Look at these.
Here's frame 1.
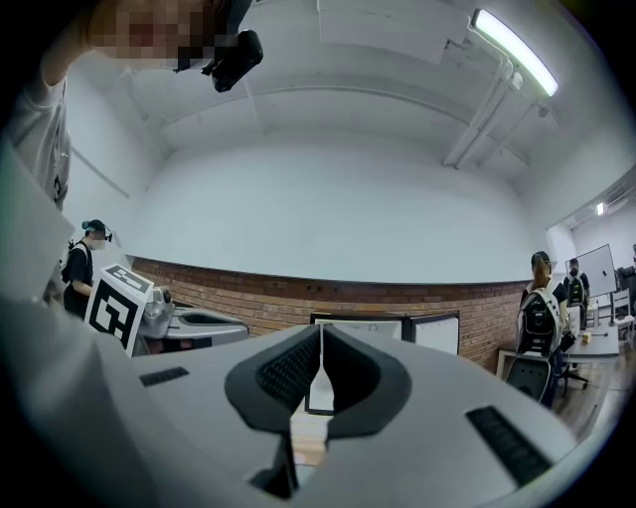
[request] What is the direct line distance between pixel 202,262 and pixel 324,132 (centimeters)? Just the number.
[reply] 173
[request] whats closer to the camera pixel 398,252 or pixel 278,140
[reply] pixel 398,252
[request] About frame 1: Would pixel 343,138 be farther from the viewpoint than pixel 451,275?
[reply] yes
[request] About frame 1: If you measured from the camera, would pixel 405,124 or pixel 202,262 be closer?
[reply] pixel 202,262
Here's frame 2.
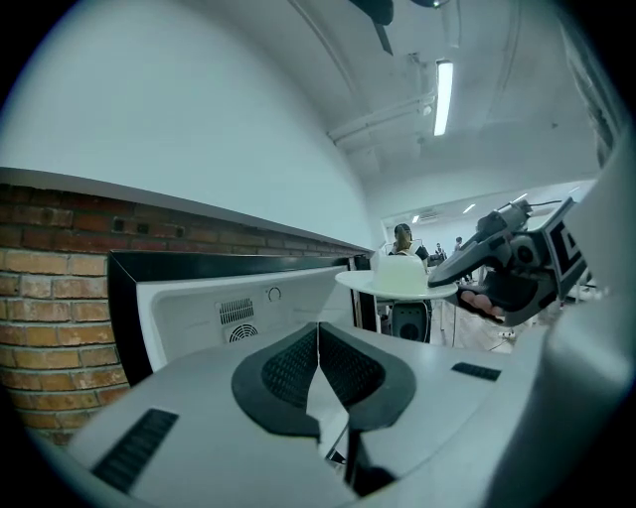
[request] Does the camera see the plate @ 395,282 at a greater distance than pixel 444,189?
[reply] no
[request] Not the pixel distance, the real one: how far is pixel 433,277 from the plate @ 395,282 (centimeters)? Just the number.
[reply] 5
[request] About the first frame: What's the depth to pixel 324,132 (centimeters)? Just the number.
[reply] 138
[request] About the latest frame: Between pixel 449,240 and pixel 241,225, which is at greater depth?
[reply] pixel 449,240
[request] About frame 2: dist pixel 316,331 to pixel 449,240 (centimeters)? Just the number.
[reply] 510
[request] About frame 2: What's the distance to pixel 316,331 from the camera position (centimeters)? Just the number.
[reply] 10
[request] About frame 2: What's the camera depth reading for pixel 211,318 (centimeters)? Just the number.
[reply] 26
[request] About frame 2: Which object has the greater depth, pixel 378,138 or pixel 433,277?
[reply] pixel 378,138
